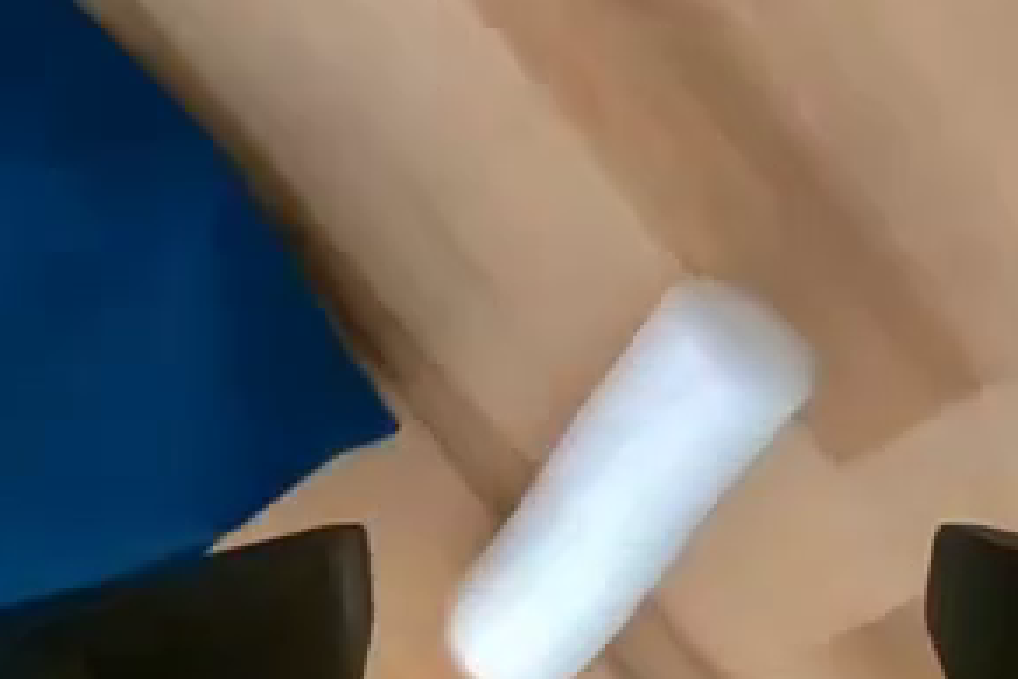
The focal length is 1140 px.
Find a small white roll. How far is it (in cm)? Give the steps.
Location: (624, 488)
Edge pixels: (558, 448), (686, 545)
Size in the image = sqrt((686 - 558)^2 + (545 - 448)^2) = 161 px
Physical size ≈ 2.5 cm
Depth = focal length * physical size / size in the image = 1140 * 2.5 / 161 = 17.7 cm
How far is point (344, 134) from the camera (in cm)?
17.9
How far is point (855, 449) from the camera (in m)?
0.187
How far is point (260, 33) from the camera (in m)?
0.175
